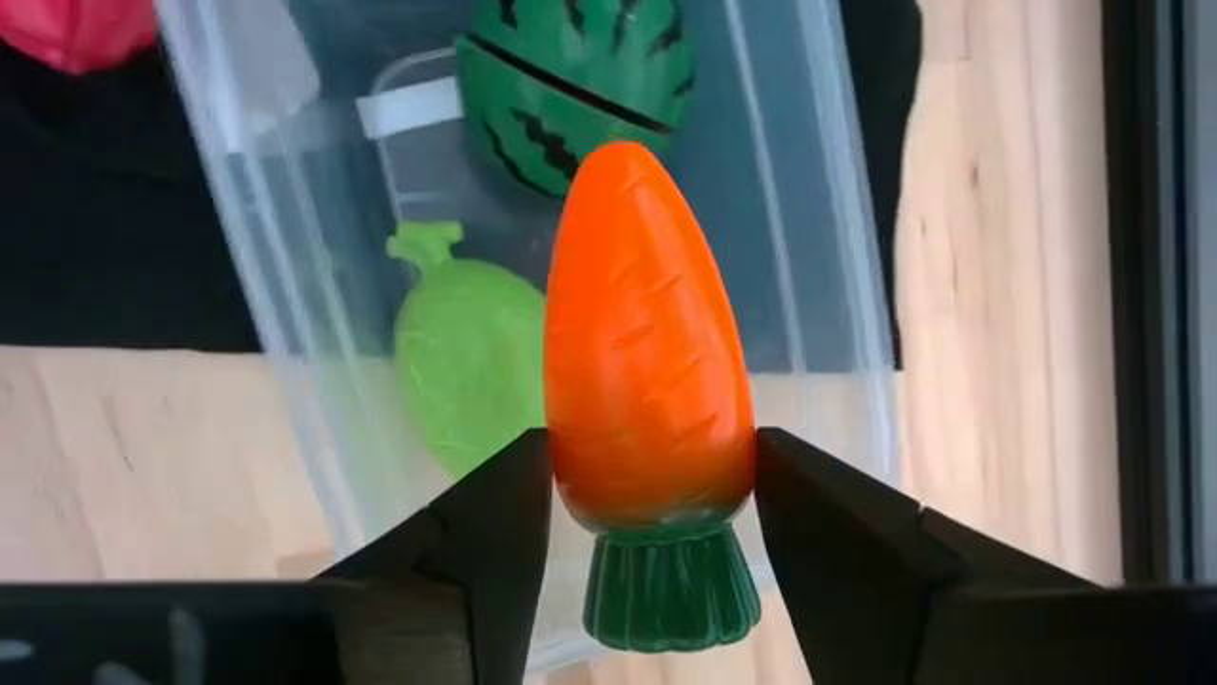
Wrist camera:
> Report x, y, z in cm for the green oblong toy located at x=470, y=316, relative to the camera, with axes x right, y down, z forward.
(-3.4, -0.8, 15.9)
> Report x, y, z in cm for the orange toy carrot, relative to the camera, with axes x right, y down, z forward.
(0.7, 0.8, 9.6)
